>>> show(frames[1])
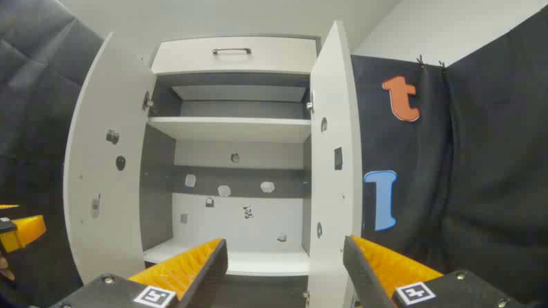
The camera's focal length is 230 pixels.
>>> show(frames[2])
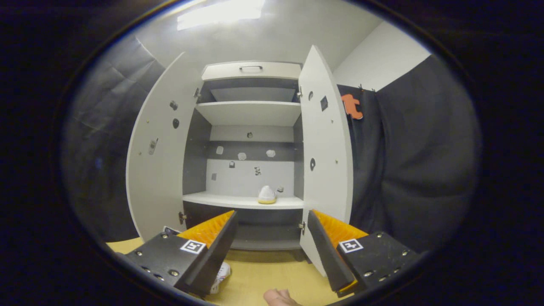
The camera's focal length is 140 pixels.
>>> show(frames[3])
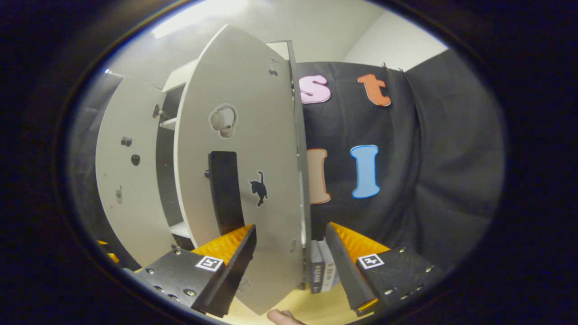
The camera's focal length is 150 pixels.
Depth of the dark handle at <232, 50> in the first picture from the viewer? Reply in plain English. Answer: The estimated depth of the dark handle at <232, 50> in the first picture from the camera is 24.3 in.
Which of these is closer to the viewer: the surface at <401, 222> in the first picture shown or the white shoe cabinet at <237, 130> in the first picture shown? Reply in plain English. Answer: Of the surface at <401, 222> in the first picture shown and the white shoe cabinet at <237, 130> in the first picture shown, nearest the camera position is the white shoe cabinet at <237, 130> in the first picture shown.
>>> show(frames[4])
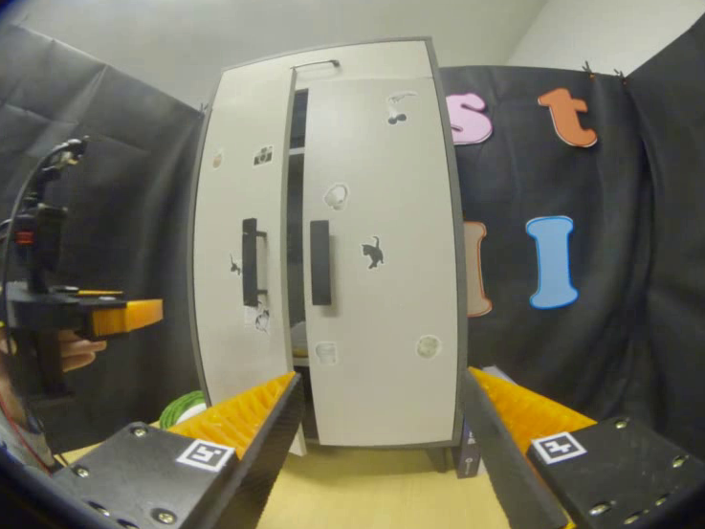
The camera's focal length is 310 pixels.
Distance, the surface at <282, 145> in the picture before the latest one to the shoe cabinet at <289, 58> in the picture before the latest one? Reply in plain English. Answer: The shoe cabinet at <289, 58> in the picture before the latest one lies at a distance from the surface at <282, 145> in the picture before the latest one of about 12.9 in.
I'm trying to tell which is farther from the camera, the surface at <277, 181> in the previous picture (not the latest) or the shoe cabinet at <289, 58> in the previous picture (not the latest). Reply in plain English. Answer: In terms of distance to the camera, between the surface at <277, 181> in the previous picture (not the latest) and the shoe cabinet at <289, 58> in the previous picture (not the latest) the larger belongs to the shoe cabinet at <289, 58> in the previous picture (not the latest).
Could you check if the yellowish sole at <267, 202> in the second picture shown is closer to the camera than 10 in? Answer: No
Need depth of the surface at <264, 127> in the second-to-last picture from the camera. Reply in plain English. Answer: The surface at <264, 127> in the second-to-last picture appears at a camera distance of 8.9 in.
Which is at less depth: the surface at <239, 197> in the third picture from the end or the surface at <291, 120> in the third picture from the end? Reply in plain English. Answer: Depth-wise, of the surface at <239, 197> in the third picture from the end and the surface at <291, 120> in the third picture from the end, the nearer is the surface at <239, 197> in the third picture from the end.
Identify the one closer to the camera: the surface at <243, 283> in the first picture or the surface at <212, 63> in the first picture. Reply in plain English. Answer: Between the surface at <243, 283> in the first picture and the surface at <212, 63> in the first picture, the one more in the foreground is the surface at <212, 63> in the first picture.
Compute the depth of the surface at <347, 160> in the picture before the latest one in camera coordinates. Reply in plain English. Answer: The distance from the camera to the surface at <347, 160> in the picture before the latest one is 27.0 in.
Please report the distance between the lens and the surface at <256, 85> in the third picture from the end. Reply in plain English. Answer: The distance from the camera to the surface at <256, 85> in the third picture from the end is 24.2 in.
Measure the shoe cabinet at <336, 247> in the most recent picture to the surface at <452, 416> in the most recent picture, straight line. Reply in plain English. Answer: The 3D distance between the shoe cabinet at <336, 247> in the most recent picture and the surface at <452, 416> in the most recent picture comes to 15.5 in.
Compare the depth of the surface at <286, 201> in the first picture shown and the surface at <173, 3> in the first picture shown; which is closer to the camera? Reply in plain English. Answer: For the surface at <286, 201> in the first picture shown versus the surface at <173, 3> in the first picture shown, closer to the camera is the surface at <286, 201> in the first picture shown.
